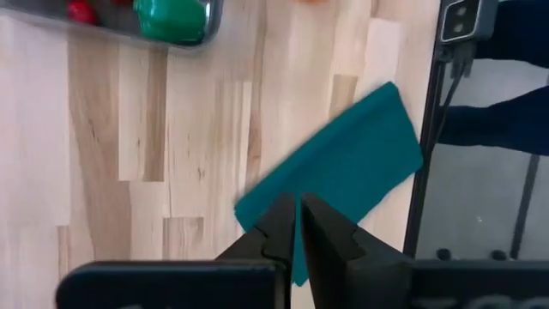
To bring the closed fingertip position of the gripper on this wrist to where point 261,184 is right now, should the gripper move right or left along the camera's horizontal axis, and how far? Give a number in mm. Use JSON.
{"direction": "left", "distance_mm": 27}

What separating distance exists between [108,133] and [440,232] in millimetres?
1601

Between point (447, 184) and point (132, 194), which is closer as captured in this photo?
point (132, 194)

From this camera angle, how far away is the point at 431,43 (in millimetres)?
347

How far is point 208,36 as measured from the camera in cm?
28.3

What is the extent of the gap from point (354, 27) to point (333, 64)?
5.0 centimetres

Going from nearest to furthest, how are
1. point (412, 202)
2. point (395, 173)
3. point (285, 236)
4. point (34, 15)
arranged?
point (285, 236)
point (34, 15)
point (395, 173)
point (412, 202)

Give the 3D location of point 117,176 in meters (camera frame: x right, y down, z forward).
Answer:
(-0.164, 0.020, 0.284)

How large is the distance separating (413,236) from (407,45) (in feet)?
0.84

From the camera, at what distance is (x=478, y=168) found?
1.43 meters

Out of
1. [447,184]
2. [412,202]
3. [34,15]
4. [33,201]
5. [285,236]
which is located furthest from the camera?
[447,184]

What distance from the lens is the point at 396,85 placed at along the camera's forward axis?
1.131 feet

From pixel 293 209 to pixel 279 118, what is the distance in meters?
0.23

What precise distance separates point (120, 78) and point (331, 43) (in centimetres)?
22.7

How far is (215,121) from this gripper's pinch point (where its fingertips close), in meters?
0.21

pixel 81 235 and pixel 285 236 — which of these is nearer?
pixel 285 236

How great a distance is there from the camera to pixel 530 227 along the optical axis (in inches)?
62.14

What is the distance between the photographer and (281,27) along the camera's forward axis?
301 mm

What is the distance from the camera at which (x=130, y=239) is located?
29.6 cm

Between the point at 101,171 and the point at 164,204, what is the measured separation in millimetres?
70

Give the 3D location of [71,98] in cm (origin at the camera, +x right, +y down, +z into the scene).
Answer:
(-19.6, -5.6, 26.3)

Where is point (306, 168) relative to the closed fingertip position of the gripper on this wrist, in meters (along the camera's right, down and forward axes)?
(0.025, -0.006, 0.213)

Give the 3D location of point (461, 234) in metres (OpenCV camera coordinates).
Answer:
(0.994, 0.416, 1.475)

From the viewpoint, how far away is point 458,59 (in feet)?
1.08

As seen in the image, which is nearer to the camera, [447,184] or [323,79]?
[323,79]

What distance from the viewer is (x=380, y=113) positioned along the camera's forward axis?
0.33 metres

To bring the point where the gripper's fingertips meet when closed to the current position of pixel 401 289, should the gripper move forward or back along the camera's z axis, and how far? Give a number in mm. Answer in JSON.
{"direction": "back", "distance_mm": 70}
